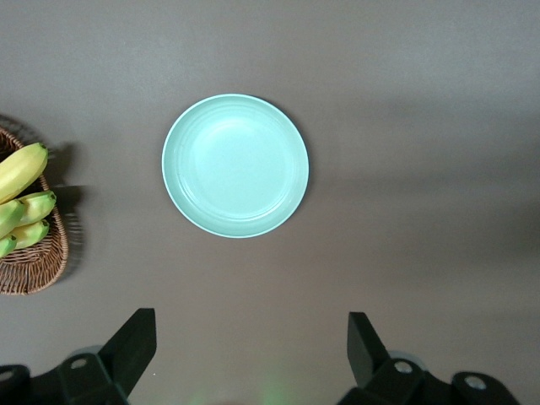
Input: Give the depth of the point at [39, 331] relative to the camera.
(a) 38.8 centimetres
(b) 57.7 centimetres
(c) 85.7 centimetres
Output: b
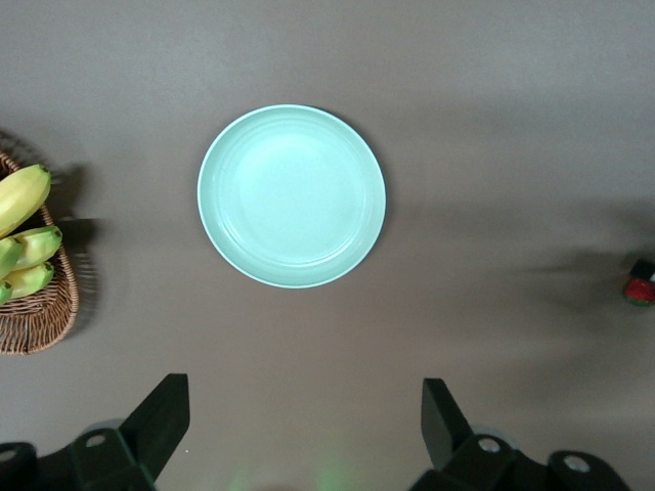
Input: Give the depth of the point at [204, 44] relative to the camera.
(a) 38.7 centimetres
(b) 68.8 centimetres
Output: a
